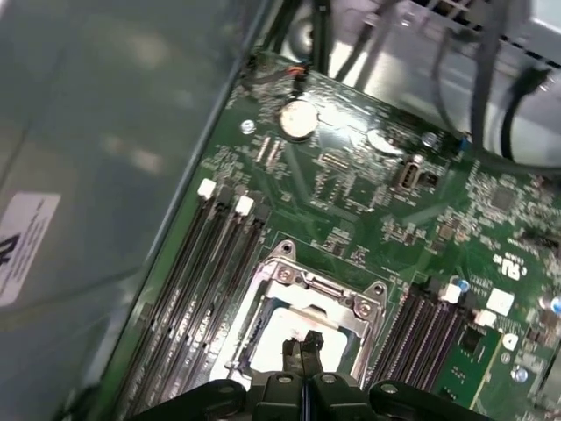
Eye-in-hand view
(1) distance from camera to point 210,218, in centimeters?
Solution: About 18.7 centimeters
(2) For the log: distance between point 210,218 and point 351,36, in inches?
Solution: About 5.5 inches
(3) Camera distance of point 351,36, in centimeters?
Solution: About 21.0 centimeters
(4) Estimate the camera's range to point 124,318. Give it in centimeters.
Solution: About 18.9 centimeters
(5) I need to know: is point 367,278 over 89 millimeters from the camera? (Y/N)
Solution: Y
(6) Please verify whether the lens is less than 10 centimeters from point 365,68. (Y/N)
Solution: N
